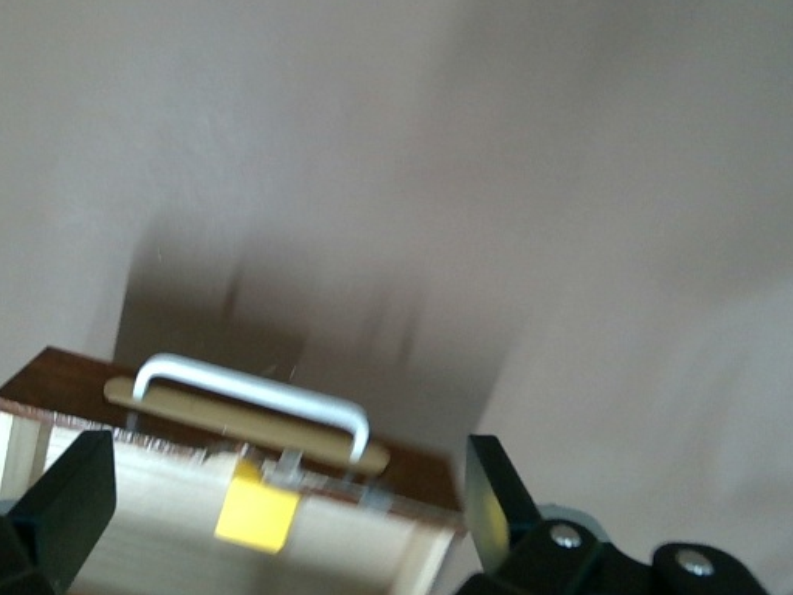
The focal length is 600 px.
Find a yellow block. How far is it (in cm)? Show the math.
Pixel: (257, 512)
Opposite edges: (225, 497), (291, 519)
Size in pixels = √((291 − 225)² + (519 − 497)²) = 70 px
Real size ≈ 4.8 cm
Depth = focal length × real size / size in pixels = 600 × 4.8 / 70 = 41.1 cm
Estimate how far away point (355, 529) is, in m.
0.47
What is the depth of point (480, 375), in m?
0.57
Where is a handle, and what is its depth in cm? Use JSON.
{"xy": [339, 414], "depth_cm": 40.4}
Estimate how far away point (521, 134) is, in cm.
49.9
